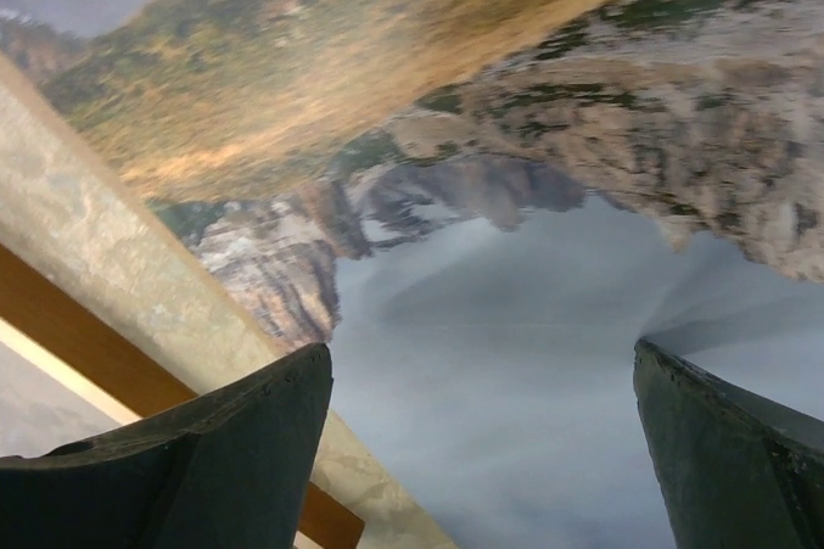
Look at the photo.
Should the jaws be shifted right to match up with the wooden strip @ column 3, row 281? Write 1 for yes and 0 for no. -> 0
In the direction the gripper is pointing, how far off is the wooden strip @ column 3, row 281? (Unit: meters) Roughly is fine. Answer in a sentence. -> Only counting the approach direction, the wooden strip @ column 3, row 281 is forward of the fingertip plane by 0.04 m.
